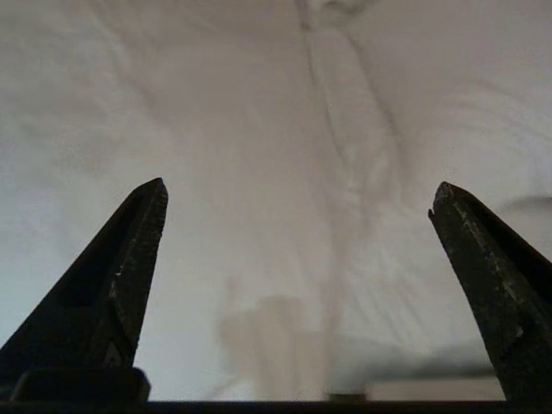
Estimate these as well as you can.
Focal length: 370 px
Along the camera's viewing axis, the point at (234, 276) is 0.450 m out.
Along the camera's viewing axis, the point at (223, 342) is 0.422 m out.
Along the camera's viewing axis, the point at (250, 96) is 0.627 m out.
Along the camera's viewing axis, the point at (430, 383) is 0.560 m out.
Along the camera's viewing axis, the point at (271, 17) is 0.932 m out.
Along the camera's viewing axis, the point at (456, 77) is 0.587 m out.
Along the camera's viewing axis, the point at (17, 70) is 0.656 m out.
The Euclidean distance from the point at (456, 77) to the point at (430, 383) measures 0.477 m.
